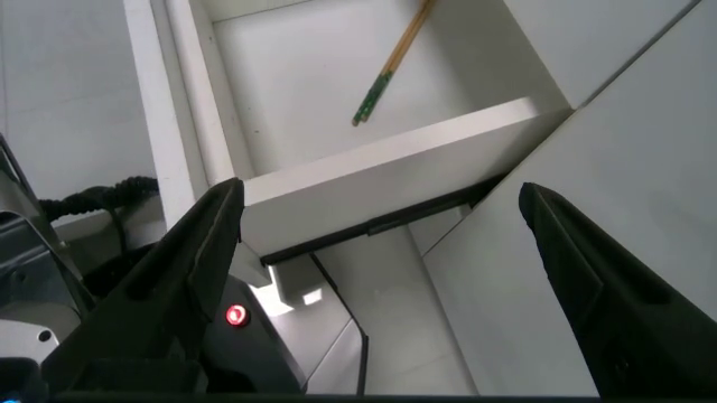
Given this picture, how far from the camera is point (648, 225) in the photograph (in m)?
0.197

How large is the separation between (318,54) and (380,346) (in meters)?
0.528

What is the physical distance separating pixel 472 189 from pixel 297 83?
0.232m

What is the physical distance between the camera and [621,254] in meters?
0.086

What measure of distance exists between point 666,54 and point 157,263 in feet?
0.698

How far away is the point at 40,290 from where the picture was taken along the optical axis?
31.0 centimetres

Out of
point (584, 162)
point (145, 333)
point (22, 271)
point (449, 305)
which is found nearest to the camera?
point (145, 333)

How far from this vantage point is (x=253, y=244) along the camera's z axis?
0.323 metres

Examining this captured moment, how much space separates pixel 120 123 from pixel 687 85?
978 millimetres

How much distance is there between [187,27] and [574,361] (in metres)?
0.417

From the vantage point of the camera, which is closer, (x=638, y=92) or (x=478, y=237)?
(x=638, y=92)

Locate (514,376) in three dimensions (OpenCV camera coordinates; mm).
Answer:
(184, 206, 425)

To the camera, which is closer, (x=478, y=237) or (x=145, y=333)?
(x=145, y=333)

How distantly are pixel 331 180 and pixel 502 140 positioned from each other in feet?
0.474

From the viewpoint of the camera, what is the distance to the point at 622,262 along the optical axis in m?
0.085

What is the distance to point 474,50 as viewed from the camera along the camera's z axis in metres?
0.453

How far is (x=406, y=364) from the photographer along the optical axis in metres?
0.685

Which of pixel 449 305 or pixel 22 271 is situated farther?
pixel 449 305

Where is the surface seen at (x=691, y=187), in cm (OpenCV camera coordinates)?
(15.6, -0.6, 16.9)

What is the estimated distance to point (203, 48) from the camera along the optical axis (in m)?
0.292

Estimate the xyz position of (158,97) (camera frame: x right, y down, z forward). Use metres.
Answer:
(-0.120, -0.062, 0.221)

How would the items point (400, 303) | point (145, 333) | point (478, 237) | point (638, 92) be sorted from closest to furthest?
point (145, 333) < point (638, 92) < point (478, 237) < point (400, 303)

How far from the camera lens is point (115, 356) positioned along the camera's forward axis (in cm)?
6.3
